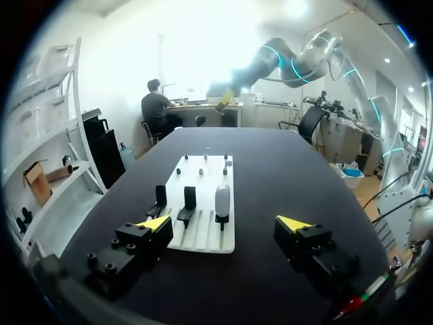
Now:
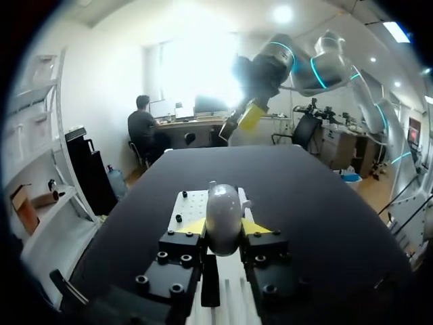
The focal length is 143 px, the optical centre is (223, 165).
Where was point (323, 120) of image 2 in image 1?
[331, 113]
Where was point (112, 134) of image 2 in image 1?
[126, 114]
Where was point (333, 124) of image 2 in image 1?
[340, 118]
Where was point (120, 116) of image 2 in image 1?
[134, 99]
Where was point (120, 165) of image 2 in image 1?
[133, 143]
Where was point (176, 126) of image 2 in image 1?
[187, 108]
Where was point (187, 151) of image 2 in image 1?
[194, 129]
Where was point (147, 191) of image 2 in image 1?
[157, 157]
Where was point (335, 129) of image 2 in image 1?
[341, 123]
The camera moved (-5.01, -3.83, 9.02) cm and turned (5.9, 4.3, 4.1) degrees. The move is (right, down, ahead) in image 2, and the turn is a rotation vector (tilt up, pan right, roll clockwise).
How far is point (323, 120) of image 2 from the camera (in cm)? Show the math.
In image 1: (331, 113)
Lens distortion: too large to triangulate
Estimated depth ≈ 148.7 cm
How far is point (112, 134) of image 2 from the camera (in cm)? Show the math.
In image 1: (126, 114)
Lens distortion: too large to triangulate
Estimated depth ≈ 165.7 cm
